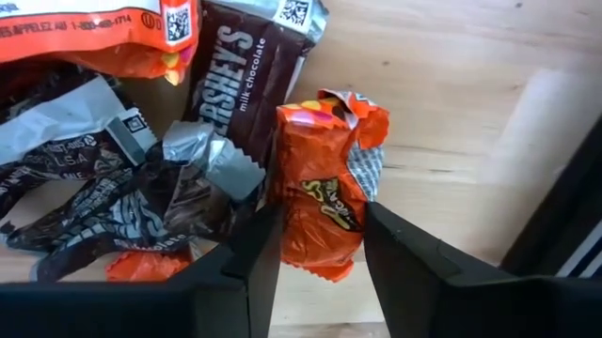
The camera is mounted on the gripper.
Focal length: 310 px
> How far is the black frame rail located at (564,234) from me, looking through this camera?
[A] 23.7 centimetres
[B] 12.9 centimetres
[B]
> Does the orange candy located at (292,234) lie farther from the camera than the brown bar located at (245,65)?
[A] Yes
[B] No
[A]
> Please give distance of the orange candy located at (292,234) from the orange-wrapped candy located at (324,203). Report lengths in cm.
1.5 centimetres
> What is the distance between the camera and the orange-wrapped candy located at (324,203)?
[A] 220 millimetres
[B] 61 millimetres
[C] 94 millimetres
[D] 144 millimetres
[C]
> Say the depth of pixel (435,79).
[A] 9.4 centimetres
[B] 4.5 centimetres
[A]
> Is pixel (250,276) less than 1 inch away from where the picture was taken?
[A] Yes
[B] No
[B]
